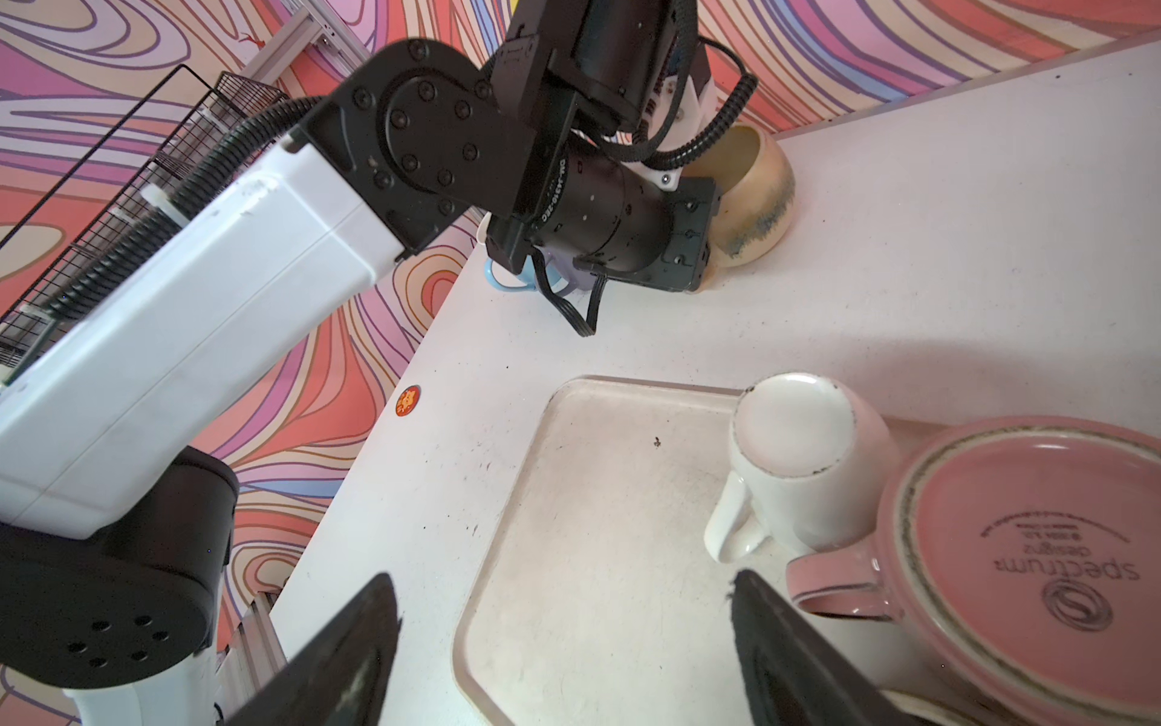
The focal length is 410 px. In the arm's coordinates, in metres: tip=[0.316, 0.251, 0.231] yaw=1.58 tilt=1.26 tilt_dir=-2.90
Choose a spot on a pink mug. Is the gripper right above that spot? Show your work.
Pink mug: at (1010, 555)
Spot straight below the gripper: (770, 675)
Error right in the image ≈ 0.100 m
Error up in the image ≈ 0.014 m
Image right, in the arm's axes = (cos(yaw), sin(yaw)) = (cos(1.58), sin(1.58)) = (-0.009, 1.000)
Image up, in the arm's axes = (-sin(yaw), cos(yaw)) = (-1.000, -0.009)
Move = error right × image right + error up × image up = 0.100 × (-0.009, 1.000) + 0.014 × (-1.000, -0.009) = (-0.015, 0.100) m
Goal = tip + move = (0.316, 0.251) + (-0.015, 0.100) = (0.301, 0.351) m
Length of the move = √((-0.015)² + 0.100²) = 0.101 m
Lined up (within 0.02 m)? 0.101 ≥ 0.02, so no
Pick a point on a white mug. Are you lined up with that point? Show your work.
White mug: at (812, 444)
Spot straight below the gripper: (770, 675)
Error right in the image ≈ 0.064 m
Error up in the image ≈ 0.066 m
Image right, in the arm's axes = (cos(yaw), sin(yaw)) = (cos(1.58), sin(1.58)) = (-0.009, 1.000)
Image up, in the arm's axes = (-sin(yaw), cos(yaw)) = (-1.000, -0.009)
Move = error right × image right + error up × image up = 0.064 × (-0.009, 1.000) + 0.066 × (-1.000, -0.009) = (-0.067, 0.063) m
Goal = tip + move = (0.316, 0.251) + (-0.067, 0.063) = (0.249, 0.314) m
Length of the move = √((-0.067)² + 0.063²) = 0.092 m
Lined up (within 0.02 m)? 0.092 ≥ 0.02, so no
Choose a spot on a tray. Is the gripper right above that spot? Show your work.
Tray: at (594, 633)
Spot straight below the gripper: (770, 675)
Error right in the image ≈ -0.113 m
Error up in the image ≈ 0.030 m
Image right, in the arm's axes = (cos(yaw), sin(yaw)) = (cos(1.58), sin(1.58)) = (-0.009, 1.000)
Image up, in the arm's axes = (-sin(yaw), cos(yaw)) = (-1.000, -0.009)
Move = error right × image right + error up × image up = -0.113 × (-0.009, 1.000) + 0.030 × (-1.000, -0.009) = (-0.029, -0.113) m
Goal = tip + move = (0.316, 0.251) + (-0.029, -0.113) = (0.287, 0.138) m
Length of the move = √((-0.029)² + (-0.113)²) = 0.117 m
Lined up (within 0.02 m)? 0.117 ≥ 0.02, so no
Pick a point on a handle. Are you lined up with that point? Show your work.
Handle: at (731, 520)
Spot straight below the gripper: (770, 675)
Error right in the image ≈ 0.015 m (as if seen from straight overhead; perspective puts the point's pixel left of the landing spot)
Error up in the image ≈ 0.057 m
Image right, in the arm's axes = (cos(yaw), sin(yaw)) = (cos(1.58), sin(1.58)) = (-0.009, 1.000)
Image up, in the arm's axes = (-sin(yaw), cos(yaw)) = (-1.000, -0.009)
Move = error right × image right + error up × image up = 0.015 × (-0.009, 1.000) + 0.057 × (-1.000, -0.009) = (-0.057, 0.014) m
Goal = tip + move = (0.316, 0.251) + (-0.057, 0.014) = (0.259, 0.265) m
Length of the move = √((-0.057)² + 0.014²) = 0.059 m
Lined up (within 0.02 m)? 0.059 ≥ 0.02, so no
